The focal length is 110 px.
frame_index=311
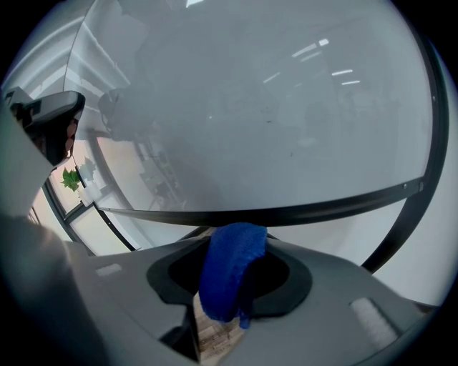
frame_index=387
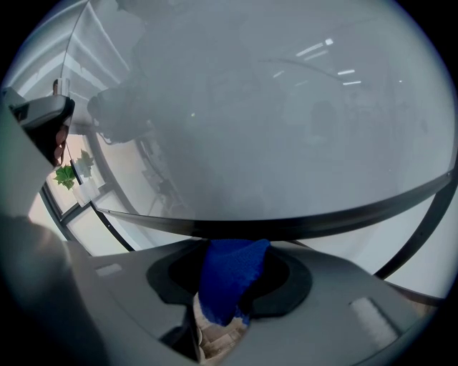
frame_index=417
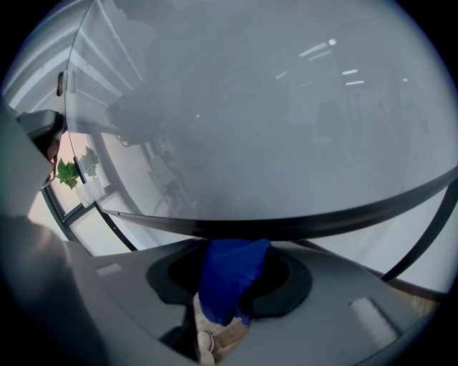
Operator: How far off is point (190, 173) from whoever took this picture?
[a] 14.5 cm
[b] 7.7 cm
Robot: [b]
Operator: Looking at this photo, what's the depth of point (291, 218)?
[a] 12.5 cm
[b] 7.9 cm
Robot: [b]
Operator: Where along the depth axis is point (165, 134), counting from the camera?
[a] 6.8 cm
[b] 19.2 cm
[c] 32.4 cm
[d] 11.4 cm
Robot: [a]
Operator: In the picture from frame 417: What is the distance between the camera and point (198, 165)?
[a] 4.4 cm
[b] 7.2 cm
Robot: [b]
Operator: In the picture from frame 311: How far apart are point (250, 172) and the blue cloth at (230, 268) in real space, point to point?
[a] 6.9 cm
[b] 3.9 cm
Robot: [a]
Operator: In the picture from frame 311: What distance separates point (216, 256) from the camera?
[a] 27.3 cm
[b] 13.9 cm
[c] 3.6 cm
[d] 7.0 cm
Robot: [d]
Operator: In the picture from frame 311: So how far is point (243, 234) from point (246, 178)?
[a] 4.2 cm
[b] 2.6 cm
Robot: [a]
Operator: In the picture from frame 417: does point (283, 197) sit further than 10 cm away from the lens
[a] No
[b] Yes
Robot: [a]
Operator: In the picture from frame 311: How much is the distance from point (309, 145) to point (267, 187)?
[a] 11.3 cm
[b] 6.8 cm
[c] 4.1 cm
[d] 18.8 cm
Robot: [c]
